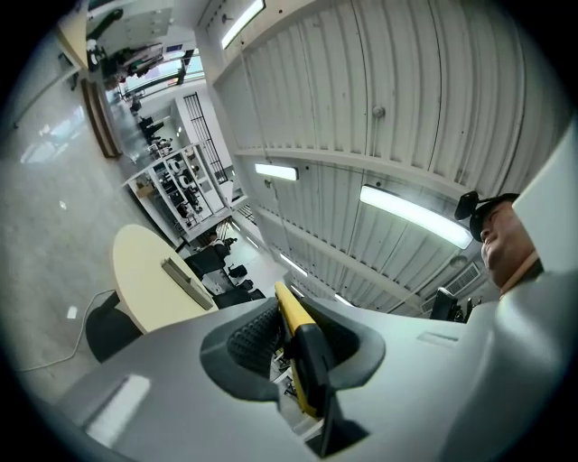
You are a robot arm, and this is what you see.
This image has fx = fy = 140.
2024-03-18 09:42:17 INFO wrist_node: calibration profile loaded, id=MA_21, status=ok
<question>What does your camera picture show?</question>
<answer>It shows a fisheye view of an indoor workspace, with a yellow and black object at the gripper, a round-edged table, and a person in a cap.</answer>
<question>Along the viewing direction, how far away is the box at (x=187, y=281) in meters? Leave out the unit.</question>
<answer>0.82</answer>
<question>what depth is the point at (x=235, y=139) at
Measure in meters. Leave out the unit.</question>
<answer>3.19</answer>
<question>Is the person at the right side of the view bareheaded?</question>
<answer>No, the person is wearing a dark cap.</answer>
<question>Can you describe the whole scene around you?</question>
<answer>I see a tilted, wide-angle view of a large indoor workspace with a pale ribbed ceiling and bright strip lights. A light-coloured table with dark chairs stands on the left, with shelving and equipment beyond it. A person in a dark cap is at the right, and a yellow and black object sits by the dark gripper fingers in front of me.</answer>
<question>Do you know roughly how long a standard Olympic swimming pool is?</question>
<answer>An Olympic swimming pool is 50 metres long.</answer>
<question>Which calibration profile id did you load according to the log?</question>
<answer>MA_21</answer>
